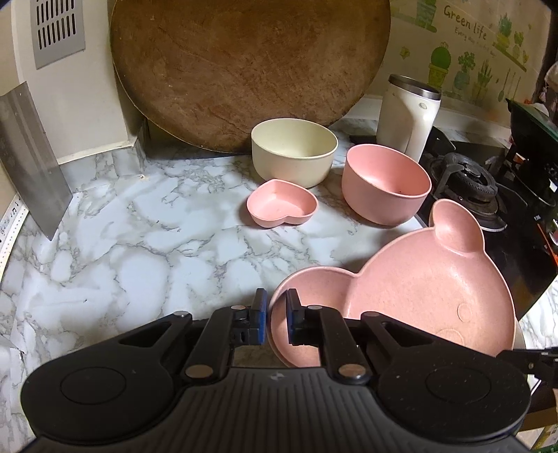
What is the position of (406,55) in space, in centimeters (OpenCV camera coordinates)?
(29.3, -39.6, 43.3)

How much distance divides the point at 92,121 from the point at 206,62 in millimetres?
171

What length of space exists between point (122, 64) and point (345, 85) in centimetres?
31.4

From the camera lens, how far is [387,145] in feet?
1.262

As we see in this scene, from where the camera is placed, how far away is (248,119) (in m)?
0.341

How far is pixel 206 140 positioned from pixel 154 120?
3.21 inches

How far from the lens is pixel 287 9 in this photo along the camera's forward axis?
0.233m

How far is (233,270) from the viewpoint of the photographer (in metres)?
0.246

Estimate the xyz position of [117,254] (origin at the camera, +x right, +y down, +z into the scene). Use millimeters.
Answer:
(-173, 24, 247)

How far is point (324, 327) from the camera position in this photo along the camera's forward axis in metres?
0.086

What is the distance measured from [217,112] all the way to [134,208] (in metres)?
0.165

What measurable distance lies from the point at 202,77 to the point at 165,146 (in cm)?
16.8

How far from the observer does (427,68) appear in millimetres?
461

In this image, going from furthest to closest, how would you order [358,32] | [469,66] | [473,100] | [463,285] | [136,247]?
[473,100]
[469,66]
[358,32]
[136,247]
[463,285]

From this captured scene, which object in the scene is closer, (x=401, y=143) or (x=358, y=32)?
(x=358, y=32)

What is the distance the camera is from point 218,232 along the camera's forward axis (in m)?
0.277

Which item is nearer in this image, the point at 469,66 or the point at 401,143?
the point at 401,143

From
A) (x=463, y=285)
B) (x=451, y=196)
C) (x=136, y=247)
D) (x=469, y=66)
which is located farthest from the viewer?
(x=469, y=66)

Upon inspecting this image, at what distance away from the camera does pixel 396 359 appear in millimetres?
60

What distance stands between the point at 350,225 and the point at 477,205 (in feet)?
0.781

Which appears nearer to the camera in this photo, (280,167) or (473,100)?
(280,167)

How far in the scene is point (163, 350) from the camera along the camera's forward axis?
66mm

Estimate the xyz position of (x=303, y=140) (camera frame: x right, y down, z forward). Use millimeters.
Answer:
(41, -135, 369)
